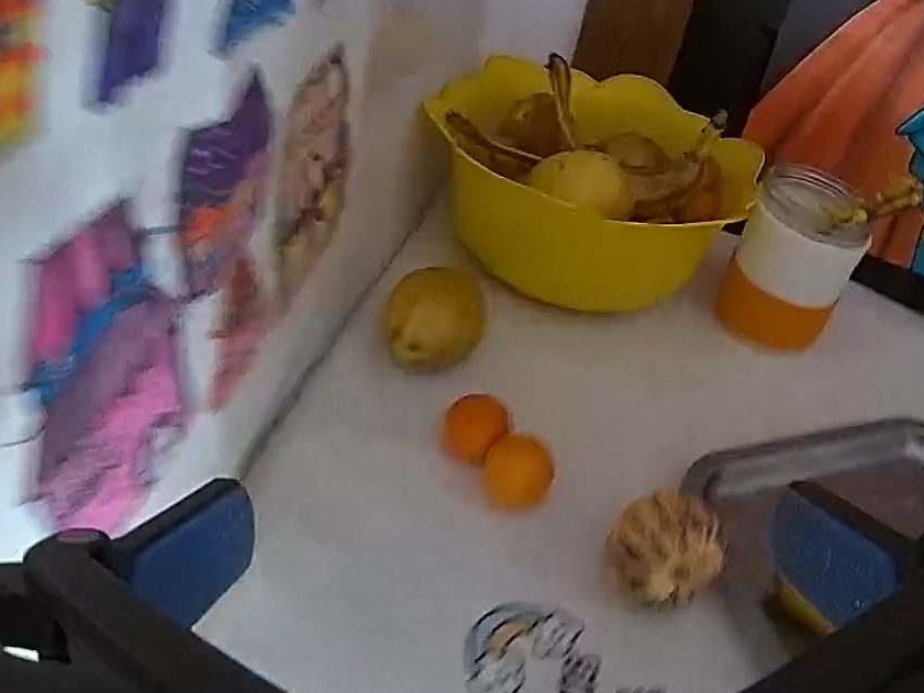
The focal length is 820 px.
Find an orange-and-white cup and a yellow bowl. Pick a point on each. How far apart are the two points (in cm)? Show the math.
Orange-and-white cup: pixel (796, 259), depth ≈ 47.5 cm
Yellow bowl: pixel (552, 249), depth ≈ 45.4 cm
Difference across the image ≈ 15.0 cm
Depth difference = 47.5 - 45.4 = 2.1 cm
Distance = √(difference across the image² + depth difference²) = √(15.0² + 2.1²) = 15.1 cm
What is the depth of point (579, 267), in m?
0.46
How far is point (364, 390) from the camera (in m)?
0.41
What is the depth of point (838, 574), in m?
0.12
